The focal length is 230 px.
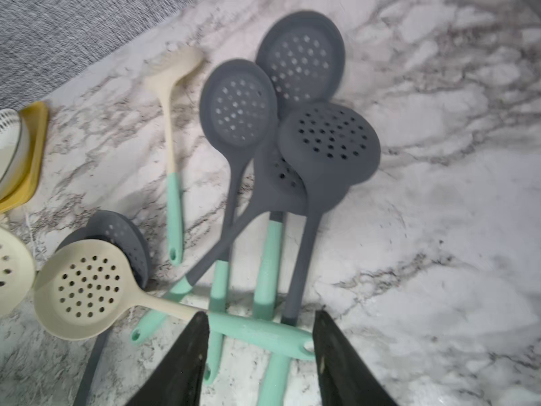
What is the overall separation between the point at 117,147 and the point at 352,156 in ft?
1.246

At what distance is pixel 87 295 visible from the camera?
26.3cm

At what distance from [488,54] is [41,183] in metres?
0.695

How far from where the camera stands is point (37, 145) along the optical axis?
42.7cm

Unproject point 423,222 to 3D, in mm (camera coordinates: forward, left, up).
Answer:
(219, -142, -16)

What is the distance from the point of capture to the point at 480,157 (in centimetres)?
22.0

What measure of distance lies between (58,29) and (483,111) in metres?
0.660

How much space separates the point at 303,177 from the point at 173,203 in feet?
0.573

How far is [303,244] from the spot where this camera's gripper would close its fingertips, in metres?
0.122

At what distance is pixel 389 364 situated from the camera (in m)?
0.198

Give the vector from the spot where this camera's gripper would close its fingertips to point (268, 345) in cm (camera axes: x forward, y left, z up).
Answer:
(10.9, -0.2, -7.0)

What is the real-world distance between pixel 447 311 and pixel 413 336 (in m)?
0.034

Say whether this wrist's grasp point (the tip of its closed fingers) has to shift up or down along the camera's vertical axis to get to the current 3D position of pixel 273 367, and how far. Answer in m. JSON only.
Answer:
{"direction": "down", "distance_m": 0.091}

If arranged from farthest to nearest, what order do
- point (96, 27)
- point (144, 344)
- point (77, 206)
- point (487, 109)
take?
1. point (96, 27)
2. point (77, 206)
3. point (144, 344)
4. point (487, 109)

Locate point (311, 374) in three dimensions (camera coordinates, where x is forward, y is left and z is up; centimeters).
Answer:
(21.2, -3.7, -14.5)

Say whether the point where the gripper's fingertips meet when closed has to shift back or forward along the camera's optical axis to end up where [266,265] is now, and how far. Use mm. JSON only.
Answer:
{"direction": "forward", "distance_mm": 143}

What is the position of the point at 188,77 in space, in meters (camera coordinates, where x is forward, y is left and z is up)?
(0.371, 0.139, 0.197)

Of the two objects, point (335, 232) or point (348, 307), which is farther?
point (335, 232)

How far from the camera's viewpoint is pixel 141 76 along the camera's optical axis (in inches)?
16.04

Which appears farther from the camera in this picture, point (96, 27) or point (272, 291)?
point (96, 27)

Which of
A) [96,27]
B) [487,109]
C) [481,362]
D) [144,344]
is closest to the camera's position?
[481,362]

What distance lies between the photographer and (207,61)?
1.199 ft

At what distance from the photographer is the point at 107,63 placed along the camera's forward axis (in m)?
0.450

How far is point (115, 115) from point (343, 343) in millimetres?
488

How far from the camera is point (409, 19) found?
27.9 centimetres

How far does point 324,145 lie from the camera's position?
21.9 cm

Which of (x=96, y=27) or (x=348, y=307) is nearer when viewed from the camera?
(x=348, y=307)
